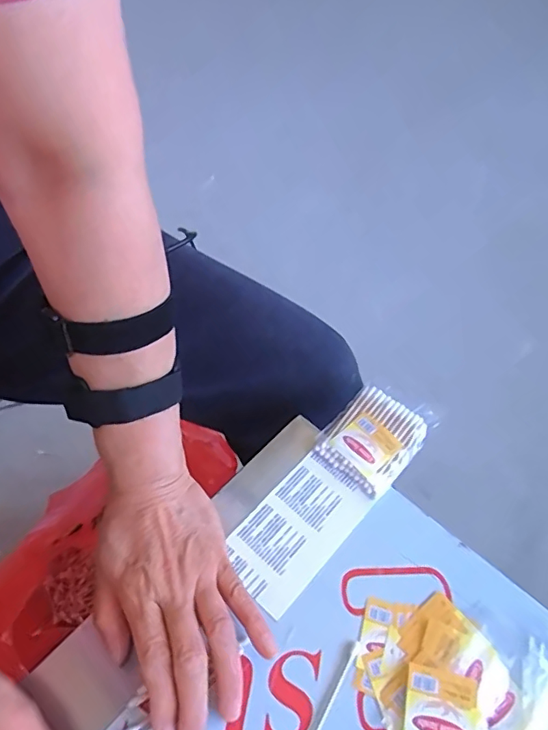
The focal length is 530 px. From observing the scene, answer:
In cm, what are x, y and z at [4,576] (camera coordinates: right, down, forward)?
(-29.1, 22.8, 55.4)

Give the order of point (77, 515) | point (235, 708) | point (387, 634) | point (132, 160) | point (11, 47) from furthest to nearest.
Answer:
point (77, 515)
point (387, 634)
point (235, 708)
point (132, 160)
point (11, 47)

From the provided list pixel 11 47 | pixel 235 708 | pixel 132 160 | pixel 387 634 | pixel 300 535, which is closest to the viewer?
pixel 11 47

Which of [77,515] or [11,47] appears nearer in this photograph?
[11,47]

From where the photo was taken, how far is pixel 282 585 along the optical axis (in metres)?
0.35

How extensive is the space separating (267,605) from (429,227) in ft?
5.16

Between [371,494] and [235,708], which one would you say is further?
[371,494]

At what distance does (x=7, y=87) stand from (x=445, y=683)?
38.1 centimetres

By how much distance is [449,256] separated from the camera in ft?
5.71

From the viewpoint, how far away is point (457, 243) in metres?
1.70

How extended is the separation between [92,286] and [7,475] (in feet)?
2.38

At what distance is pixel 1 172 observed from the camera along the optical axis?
0.26 meters

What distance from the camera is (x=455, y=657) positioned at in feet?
1.06

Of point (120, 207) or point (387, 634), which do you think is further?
point (387, 634)

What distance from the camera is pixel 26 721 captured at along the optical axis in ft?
0.85

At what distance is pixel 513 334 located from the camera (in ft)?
5.30

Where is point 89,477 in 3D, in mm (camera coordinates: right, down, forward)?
(-219, 134, 615)

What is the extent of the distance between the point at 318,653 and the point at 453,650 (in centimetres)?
8.1

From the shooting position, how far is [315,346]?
471 mm

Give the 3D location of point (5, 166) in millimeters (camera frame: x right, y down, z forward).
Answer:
(-130, -96, 250)

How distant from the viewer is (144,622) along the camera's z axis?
11.84 inches

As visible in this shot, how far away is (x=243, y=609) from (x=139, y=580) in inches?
2.58

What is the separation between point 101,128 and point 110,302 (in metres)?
0.09
